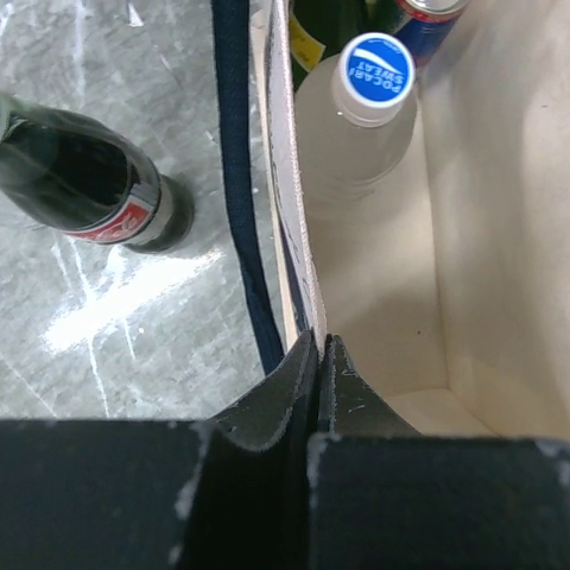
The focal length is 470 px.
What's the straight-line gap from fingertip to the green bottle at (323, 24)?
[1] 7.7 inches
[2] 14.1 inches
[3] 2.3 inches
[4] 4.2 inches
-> [1]
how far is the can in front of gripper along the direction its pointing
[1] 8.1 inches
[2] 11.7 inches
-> [1]
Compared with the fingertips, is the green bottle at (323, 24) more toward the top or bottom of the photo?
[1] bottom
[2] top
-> [2]
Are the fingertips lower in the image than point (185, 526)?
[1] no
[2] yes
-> [1]
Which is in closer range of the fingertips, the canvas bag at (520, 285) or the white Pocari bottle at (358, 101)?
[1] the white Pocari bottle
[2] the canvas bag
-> [1]
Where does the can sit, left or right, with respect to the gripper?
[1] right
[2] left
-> [1]
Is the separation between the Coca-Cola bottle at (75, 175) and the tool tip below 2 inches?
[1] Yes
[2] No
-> [2]
